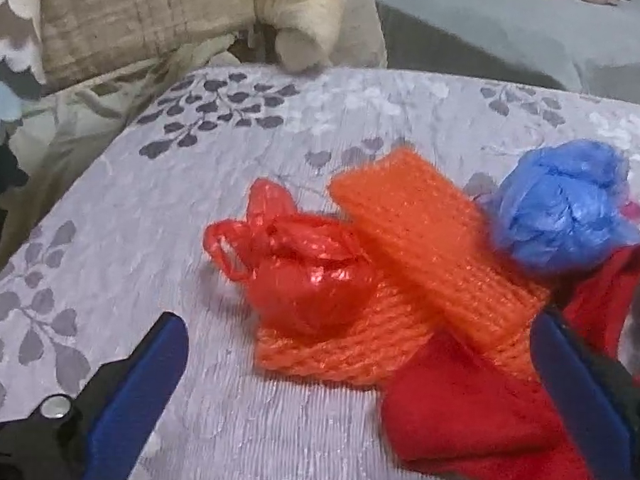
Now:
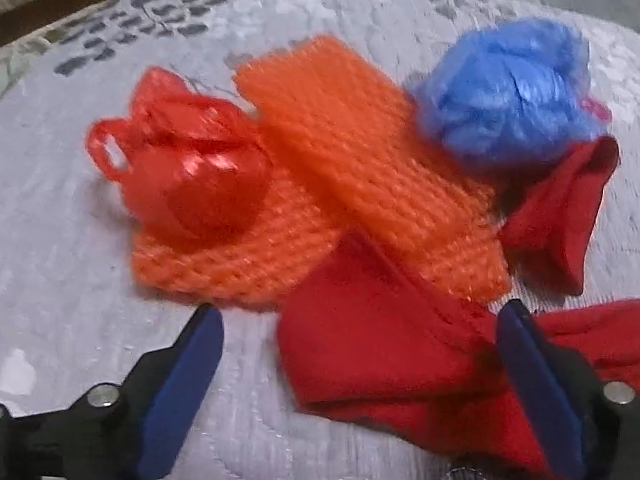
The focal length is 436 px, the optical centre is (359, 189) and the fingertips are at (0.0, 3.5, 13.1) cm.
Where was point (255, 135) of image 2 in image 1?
[361, 249]
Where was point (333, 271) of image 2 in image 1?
[425, 360]
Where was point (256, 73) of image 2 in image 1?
[347, 184]
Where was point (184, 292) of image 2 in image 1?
[301, 375]
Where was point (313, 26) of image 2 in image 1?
[382, 124]
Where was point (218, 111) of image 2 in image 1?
[330, 229]
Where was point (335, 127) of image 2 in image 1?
[423, 240]
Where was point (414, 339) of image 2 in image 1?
[488, 409]
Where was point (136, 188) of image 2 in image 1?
[261, 291]
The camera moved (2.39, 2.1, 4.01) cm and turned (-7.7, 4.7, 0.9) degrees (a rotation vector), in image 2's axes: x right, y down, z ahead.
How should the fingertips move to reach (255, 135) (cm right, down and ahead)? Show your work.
In image 1: (361, 249)
Lens distortion: small
Corrected for the turn = (361, 249) rotated by (7.7, -4.7, -0.9) degrees = (326, 190)
Parallax in x = 326 - 255 = 71 px
Pixels from centre = 326 - 359 = -33 px
Depth = (focal length * move right - pixels from centre * move ahead) / parallax = (436 * 2.39 - (-33) * 4.01) / 71 = (1042.04 - (-132.33)) / 71 = 1174.37 / 71 = 16.5 cm
Right of the camera = (x - centre x) * depth / focal length = (255 - 359) * 16.5 / 436 = -3.9 cm
Down from the camera = (y - centre y) * depth / focal length = (135 - 189) * 16.5 / 436 = -2.0 cm
From the fingertips = (right, down, depth) - fingertips = (-3.9, -2.0, 16.5) - (0.0, 3.5, 13.1) = (-3.9, -5.5, 3.4) cm
Would closing now pinch that exact spot? no
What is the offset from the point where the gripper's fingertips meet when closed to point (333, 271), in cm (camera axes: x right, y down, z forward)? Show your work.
In image 1: (425, 360)
Lens distortion: too large to triangulate
Depth by eye ~ 14.5 cm
Right of the camera = (x - centre x) * depth / focal length = (333 - 359) * 14.5 / 436 = -0.9 cm
Down from the camera = (y - centre y) * depth / focal length = (271 - 189) * 14.5 / 436 = 2.7 cm
From the fingertips = (right, down, depth) - fingertips = (-0.9, 2.7, 14.5) - (0.0, 3.5, 13.1) = (-0.9, -0.8, 1.4) cm
Would closing now pinch that exact spot? no
